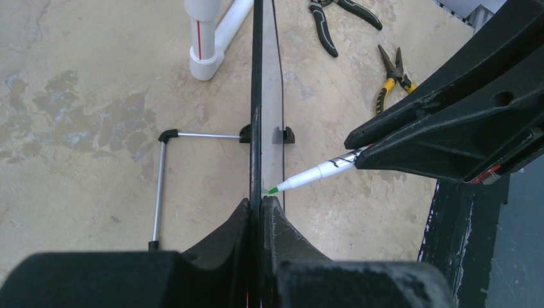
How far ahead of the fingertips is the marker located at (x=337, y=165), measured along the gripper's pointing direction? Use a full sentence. Along the gripper's pointing direction, the marker located at (x=337, y=165) lies ahead of the fingertips by 3.1 cm.
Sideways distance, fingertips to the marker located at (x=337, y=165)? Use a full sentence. The lateral shift required before the jaws line up with the marker located at (x=337, y=165) is 4.6 cm right.
